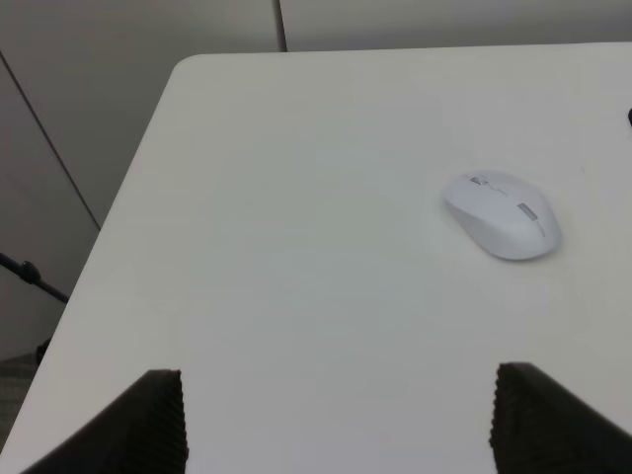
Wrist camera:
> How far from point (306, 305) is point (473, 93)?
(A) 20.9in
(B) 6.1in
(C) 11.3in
(C)
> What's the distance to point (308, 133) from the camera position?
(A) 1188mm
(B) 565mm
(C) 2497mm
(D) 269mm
(B)
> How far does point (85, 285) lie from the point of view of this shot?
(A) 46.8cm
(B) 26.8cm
(A)
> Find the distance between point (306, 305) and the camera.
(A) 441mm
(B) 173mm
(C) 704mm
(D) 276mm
(A)
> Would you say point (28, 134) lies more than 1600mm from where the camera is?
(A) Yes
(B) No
(B)
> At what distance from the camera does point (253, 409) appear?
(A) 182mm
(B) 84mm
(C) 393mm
(C)
